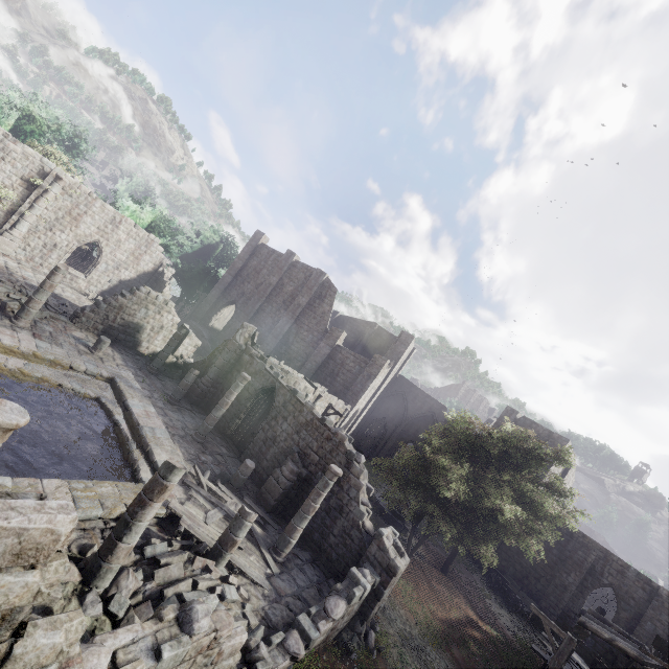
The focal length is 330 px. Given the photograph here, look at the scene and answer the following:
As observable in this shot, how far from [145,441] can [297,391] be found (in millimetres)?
7503

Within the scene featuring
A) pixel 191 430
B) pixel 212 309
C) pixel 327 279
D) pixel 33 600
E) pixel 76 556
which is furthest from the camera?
pixel 212 309

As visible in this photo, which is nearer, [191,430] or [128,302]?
[191,430]

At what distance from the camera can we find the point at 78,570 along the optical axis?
7.31 metres

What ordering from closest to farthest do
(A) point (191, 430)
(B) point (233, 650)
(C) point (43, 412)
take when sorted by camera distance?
(B) point (233, 650)
(C) point (43, 412)
(A) point (191, 430)

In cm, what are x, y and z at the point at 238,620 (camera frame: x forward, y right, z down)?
(846, -242, 723)

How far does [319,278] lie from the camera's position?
33.8 metres

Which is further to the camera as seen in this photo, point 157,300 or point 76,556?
point 157,300

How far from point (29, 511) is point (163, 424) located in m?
14.8

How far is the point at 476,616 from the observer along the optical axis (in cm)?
2011

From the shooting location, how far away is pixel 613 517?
242ft

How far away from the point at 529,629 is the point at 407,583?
12968 mm

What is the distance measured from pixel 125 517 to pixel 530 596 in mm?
32133

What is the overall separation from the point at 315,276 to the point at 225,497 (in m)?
24.2

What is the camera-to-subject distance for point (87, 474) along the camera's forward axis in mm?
10727

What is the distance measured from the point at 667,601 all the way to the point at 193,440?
31674 mm

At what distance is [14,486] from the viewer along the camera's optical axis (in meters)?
8.10

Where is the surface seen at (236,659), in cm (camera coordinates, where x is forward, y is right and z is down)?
(650, -190, 630)

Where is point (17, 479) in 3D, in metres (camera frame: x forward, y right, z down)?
(8.35, -7.92, 3.61)

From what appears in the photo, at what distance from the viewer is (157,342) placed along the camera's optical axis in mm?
23391

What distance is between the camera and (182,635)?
5.23 meters

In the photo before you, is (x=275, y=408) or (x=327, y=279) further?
(x=327, y=279)

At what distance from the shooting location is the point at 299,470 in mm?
15781
